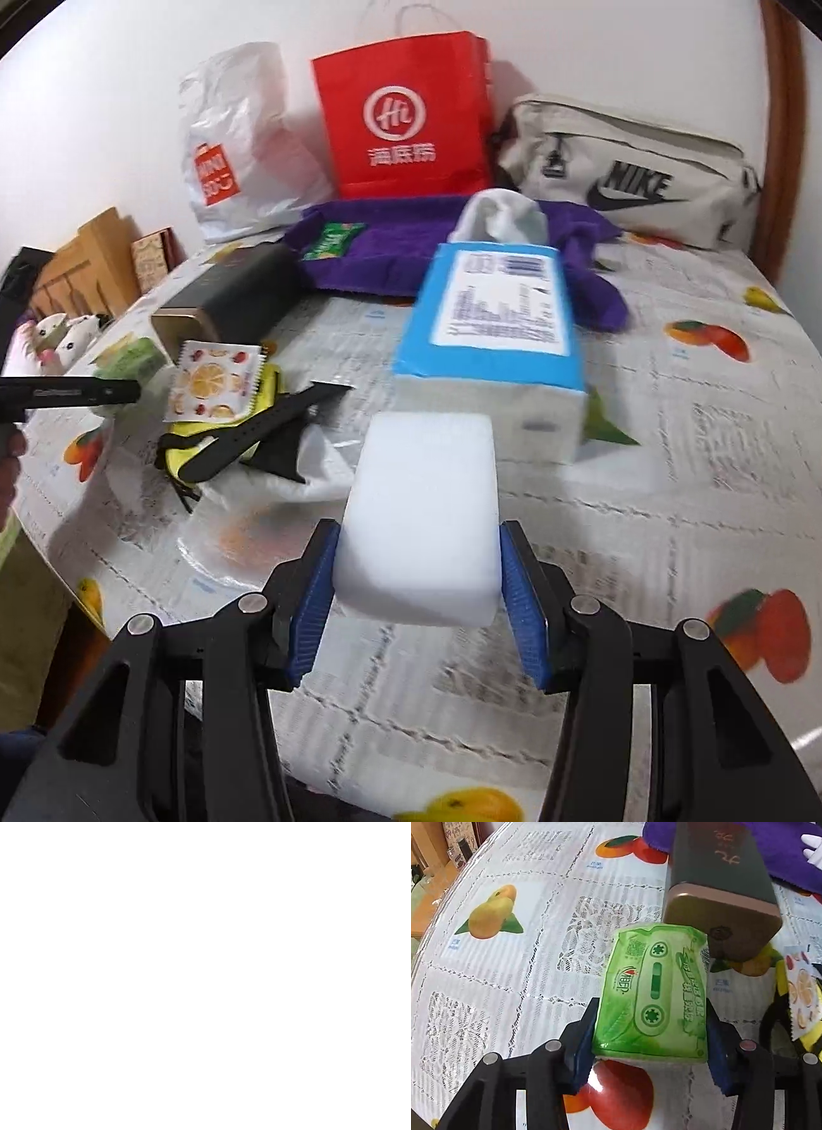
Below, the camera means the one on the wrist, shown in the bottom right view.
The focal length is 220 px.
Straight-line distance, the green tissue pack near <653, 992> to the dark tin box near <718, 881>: 81 millimeters.
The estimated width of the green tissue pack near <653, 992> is 50 millimeters.
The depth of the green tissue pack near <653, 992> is 100 millimeters.
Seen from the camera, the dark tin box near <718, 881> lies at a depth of 131 millimeters.
